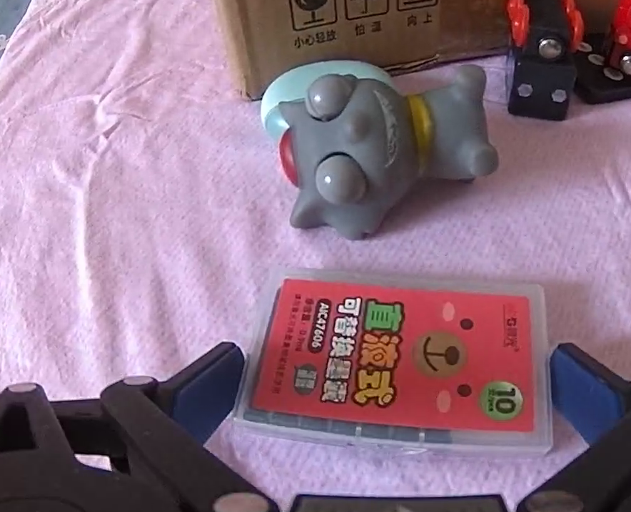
The point at [580, 397] is at a depth of 11.5 cm.
The real-world distance between the grey toy located at [383, 149] and the point at [3, 154] is approximately 20.9 cm.
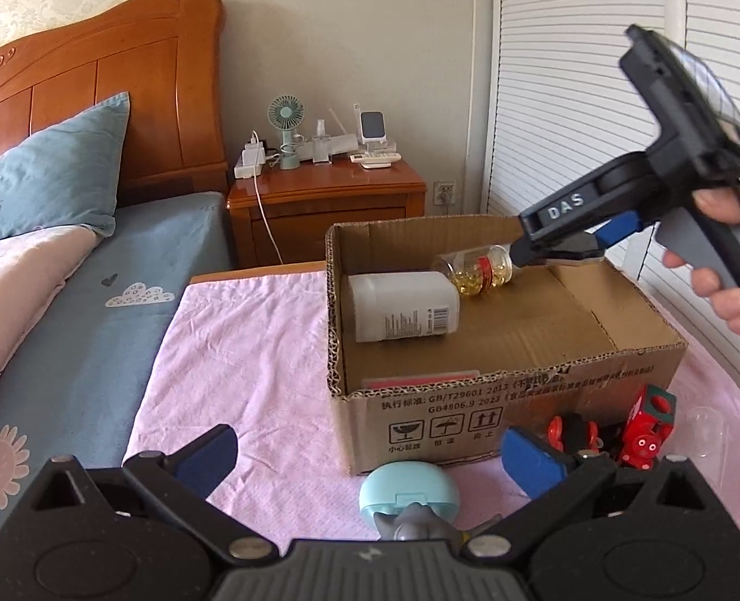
The small light-blue rounded case located at [410, 498] is at a depth of 20.9 cm.
The real-world distance between the small light-blue rounded case located at [410, 498] and the pink cloth located at [244, 359] is approximately 19.8 cm.
